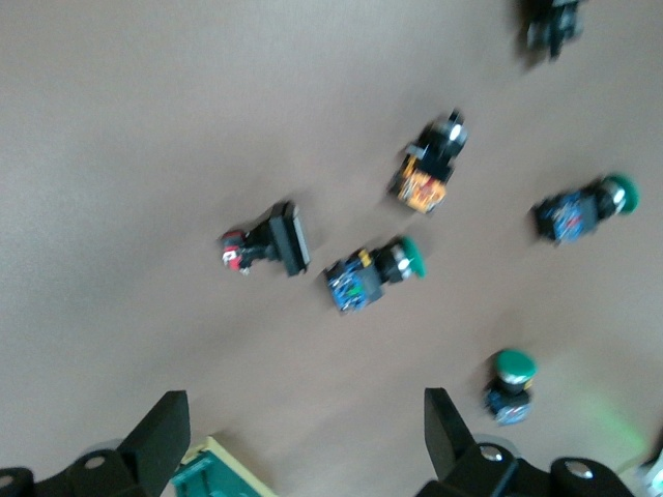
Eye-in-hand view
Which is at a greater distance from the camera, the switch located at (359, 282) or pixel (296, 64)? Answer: switch located at (359, 282)
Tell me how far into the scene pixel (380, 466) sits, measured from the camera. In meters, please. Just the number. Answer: 0.447
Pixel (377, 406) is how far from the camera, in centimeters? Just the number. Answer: 41.3
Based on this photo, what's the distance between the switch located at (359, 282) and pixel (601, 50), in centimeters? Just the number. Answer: 27.2
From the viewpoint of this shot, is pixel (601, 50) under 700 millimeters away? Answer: yep
